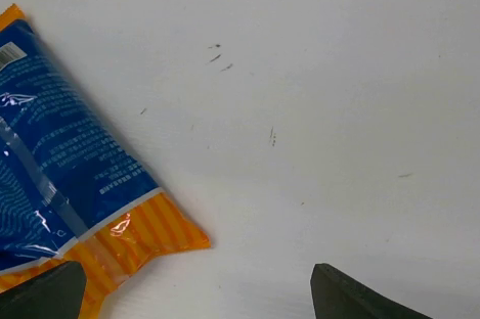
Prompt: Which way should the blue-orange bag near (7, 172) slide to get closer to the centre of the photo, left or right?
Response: Right.

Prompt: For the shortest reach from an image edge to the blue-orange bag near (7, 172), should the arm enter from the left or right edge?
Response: Left.

